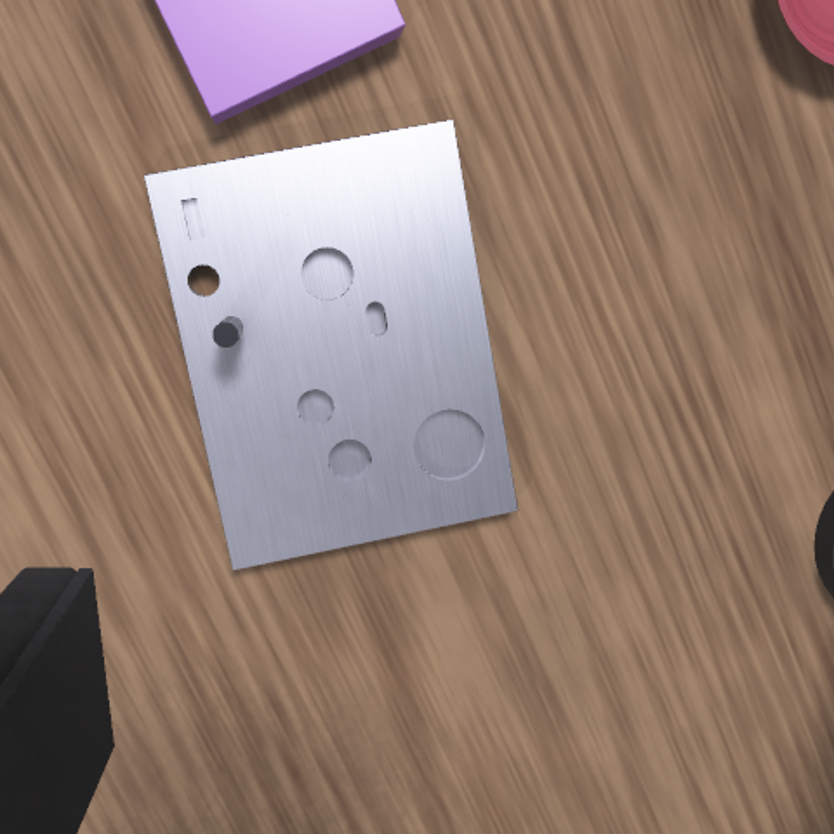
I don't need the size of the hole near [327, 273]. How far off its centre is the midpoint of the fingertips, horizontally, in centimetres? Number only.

3.1

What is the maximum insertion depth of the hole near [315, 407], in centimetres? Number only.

0.8

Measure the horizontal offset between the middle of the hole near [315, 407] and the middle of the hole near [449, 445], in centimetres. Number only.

6.4

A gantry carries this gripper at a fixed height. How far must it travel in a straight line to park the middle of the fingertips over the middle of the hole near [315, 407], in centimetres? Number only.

3.1

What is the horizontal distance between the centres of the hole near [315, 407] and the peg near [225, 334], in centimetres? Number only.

5.2

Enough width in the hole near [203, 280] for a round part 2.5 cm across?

no

